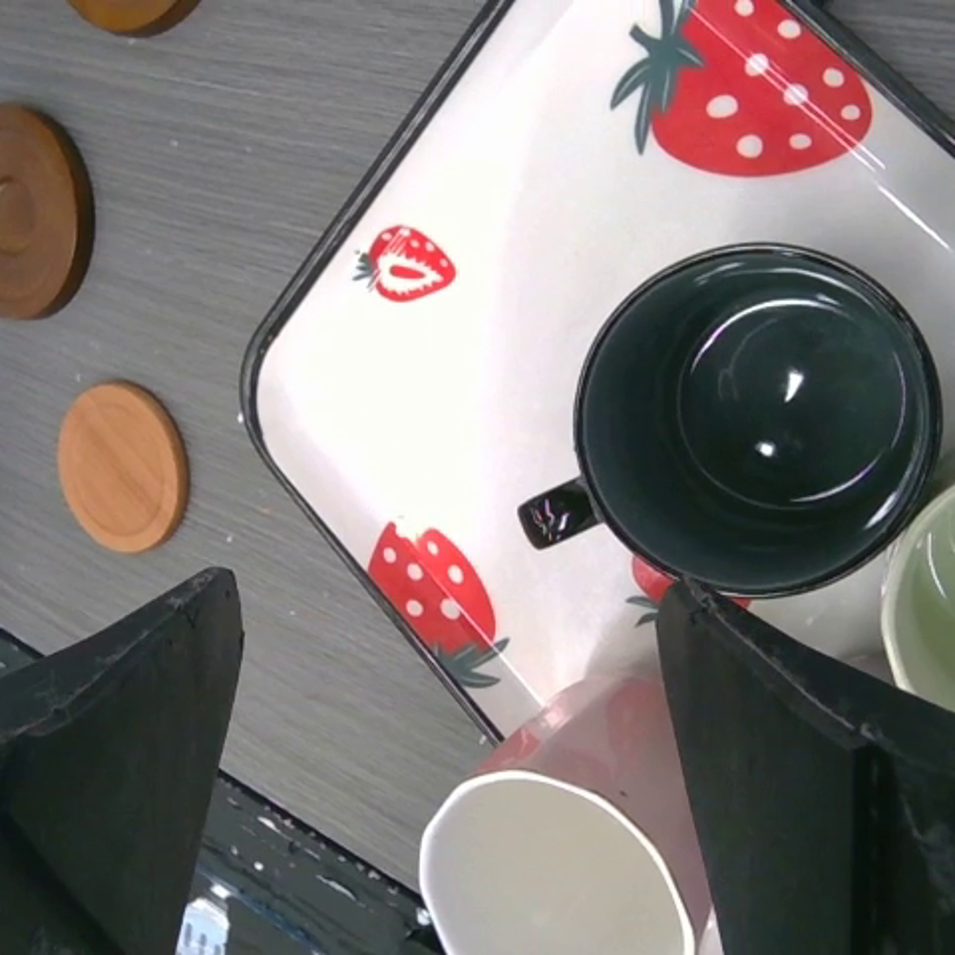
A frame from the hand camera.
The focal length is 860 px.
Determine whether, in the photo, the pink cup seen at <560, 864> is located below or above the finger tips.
In the photo, the pink cup seen at <560, 864> is below the finger tips.
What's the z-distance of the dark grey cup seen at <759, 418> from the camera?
About 29.5 centimetres.
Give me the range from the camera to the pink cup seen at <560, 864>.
About 25.3 centimetres from the camera.
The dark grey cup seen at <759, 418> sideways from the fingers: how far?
Close to 10.4 centimetres to the right.
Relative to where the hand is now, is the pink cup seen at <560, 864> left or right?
Confirmed: right.
